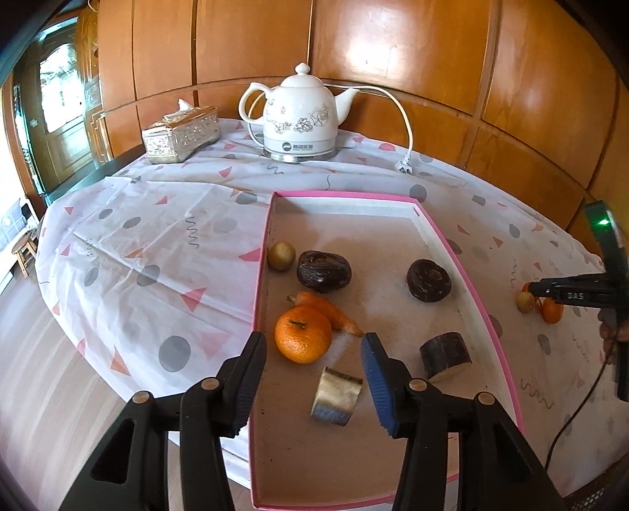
Q1. Tracing a straight line with your finger from the large orange at column 302, row 330 toward the dark cut fruit chunk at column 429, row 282, do you move left or right?
A1. Right

Q2. After a horizontal flip of this frame, like a selfie preview, where would the dark cut fruit chunk appear: right or left?
A2. Left

Q3. At a constant speed, which of the large orange at column 302, row 330 or the white kettle would the camera reach later if heading straight for it?
A3. The white kettle

Q4. Suppose both were swapped for identical balls at the same spots. Which ball would appear tinier, the dark cut fruit chunk or the white kettle?
A4. The white kettle

